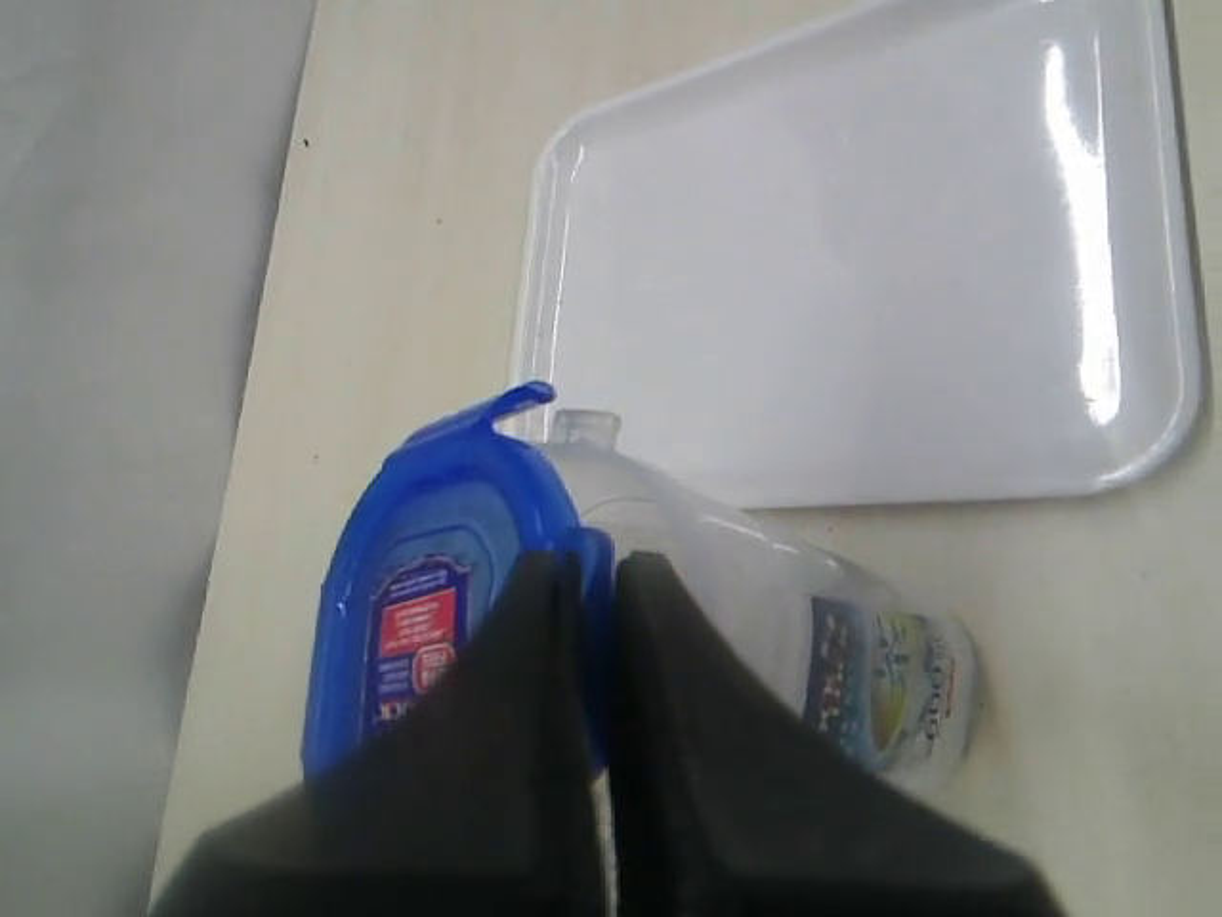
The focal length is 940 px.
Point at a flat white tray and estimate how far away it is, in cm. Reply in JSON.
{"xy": [860, 249], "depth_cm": 33.8}
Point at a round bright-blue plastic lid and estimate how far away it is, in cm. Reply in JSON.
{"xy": [421, 572], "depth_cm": 15.0}
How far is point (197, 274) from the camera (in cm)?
57.8
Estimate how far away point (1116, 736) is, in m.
0.254
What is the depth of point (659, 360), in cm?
38.4
